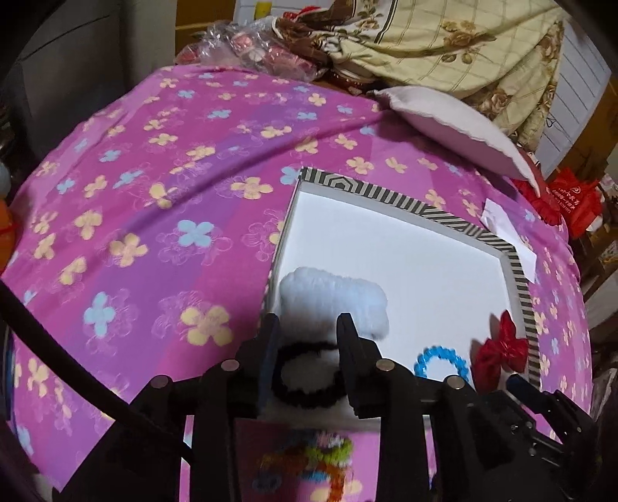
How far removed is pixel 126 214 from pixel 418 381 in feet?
0.897

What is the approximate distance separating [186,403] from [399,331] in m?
0.183

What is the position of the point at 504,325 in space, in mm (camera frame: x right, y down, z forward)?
(228, 77, 200)

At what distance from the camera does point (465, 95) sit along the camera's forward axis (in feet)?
1.723

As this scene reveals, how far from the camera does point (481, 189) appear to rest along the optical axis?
38.0 centimetres

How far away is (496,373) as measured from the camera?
0.554 feet

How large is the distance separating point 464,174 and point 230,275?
0.489 m

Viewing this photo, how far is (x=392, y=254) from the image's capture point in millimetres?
240

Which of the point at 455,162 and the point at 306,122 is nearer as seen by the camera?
the point at 306,122

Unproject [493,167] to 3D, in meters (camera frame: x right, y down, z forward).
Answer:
(0.413, -0.206, 0.387)

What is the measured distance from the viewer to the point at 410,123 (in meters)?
0.390

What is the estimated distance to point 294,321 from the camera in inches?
5.95

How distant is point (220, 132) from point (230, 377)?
34.5cm

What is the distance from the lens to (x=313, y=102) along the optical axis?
1.353 feet

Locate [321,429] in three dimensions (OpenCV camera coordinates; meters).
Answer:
(0.009, 0.127, 0.143)

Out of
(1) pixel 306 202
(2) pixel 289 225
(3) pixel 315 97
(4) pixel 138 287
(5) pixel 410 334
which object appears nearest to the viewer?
(4) pixel 138 287

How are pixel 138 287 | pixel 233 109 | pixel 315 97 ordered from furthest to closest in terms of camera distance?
pixel 315 97 → pixel 233 109 → pixel 138 287

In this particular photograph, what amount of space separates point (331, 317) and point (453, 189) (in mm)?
352

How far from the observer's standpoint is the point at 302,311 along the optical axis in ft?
0.494

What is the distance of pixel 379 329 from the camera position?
0.164m

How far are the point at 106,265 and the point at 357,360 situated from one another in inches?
9.22

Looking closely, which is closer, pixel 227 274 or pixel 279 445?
pixel 279 445
